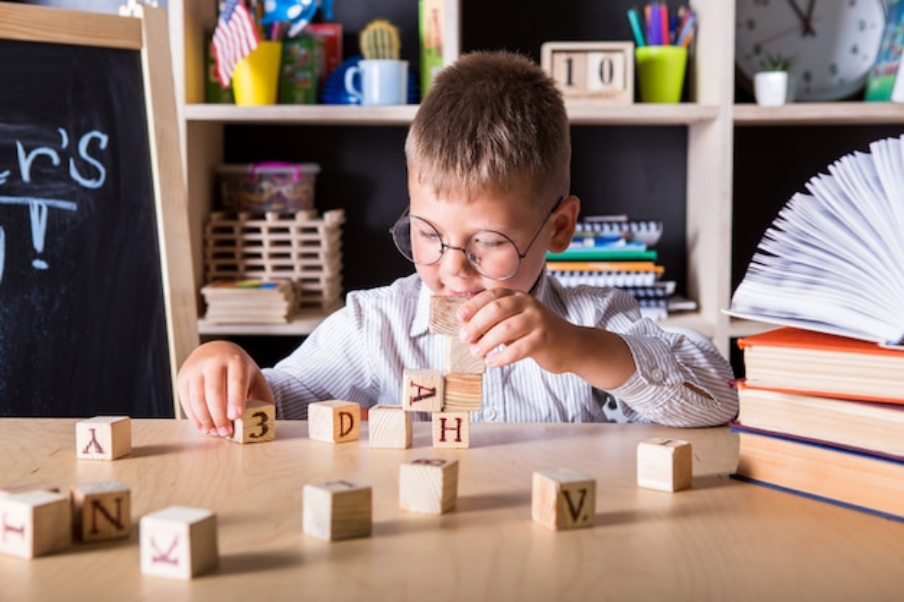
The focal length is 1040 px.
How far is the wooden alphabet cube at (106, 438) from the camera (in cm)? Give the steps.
Edge pixels: (75, 438), (131, 438)
Actual span ≈ 5.5 cm
Apparent span = 131 - 75 = 56 px
Depth = focal length × actual span / apparent span = 1040 × 5.5 / 56 = 102.1 cm
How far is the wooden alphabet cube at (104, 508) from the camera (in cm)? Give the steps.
Edge pixels: (100, 482), (100, 541)
Actual span ≈ 4.3 cm
Apparent span = 541 - 482 = 59 px
Depth = focal length × actual span / apparent span = 1040 × 4.3 / 59 = 75.8 cm
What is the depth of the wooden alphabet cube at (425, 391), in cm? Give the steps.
Edge pixels: (424, 369), (424, 412)
Actual span ≈ 4.4 cm
Apparent span = 412 - 369 = 43 px
Depth = focal length × actual span / apparent span = 1040 × 4.4 / 43 = 106.4 cm
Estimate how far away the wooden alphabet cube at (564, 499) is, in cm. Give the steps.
Edge pixels: (531, 499), (595, 499)
Actual span ≈ 5.0 cm
Apparent span = 595 - 531 = 64 px
Depth = focal length × actual span / apparent span = 1040 × 5.0 / 64 = 81.2 cm
